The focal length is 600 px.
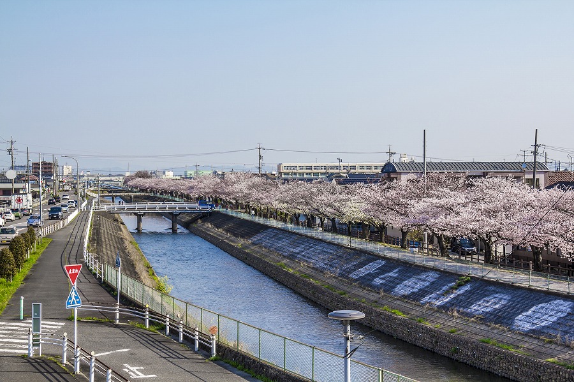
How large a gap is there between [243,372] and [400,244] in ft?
132

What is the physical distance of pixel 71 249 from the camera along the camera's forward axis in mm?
52375

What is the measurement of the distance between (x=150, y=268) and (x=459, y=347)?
1517 inches

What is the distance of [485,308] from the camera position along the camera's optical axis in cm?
3150

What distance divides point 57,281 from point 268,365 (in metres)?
20.8

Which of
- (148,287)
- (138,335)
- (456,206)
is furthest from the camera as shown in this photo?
(456,206)

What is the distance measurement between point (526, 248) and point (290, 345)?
27.0 metres

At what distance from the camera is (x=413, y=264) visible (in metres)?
41.4

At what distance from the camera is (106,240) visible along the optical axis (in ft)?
222

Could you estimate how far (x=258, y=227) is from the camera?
78.9 meters

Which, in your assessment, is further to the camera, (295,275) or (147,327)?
(295,275)

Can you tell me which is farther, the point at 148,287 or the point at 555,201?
the point at 555,201

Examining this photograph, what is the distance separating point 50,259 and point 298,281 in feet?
64.5

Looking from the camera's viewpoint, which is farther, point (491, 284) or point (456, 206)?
point (456, 206)

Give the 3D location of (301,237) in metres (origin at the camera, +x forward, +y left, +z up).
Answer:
(63.22, -1.59, -4.95)

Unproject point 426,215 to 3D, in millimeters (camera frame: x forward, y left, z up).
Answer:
(47094, -11028, -1918)

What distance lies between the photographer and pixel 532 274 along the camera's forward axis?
33.0 meters

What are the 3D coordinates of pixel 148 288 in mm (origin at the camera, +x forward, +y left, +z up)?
(29906, 6939, -4904)

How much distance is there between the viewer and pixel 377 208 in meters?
56.5

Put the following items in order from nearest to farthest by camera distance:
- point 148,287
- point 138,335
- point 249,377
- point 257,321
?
point 249,377 → point 138,335 → point 148,287 → point 257,321

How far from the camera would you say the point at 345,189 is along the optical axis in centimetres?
7862

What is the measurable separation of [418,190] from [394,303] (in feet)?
67.9

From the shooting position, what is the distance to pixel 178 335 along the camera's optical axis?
25.4 meters
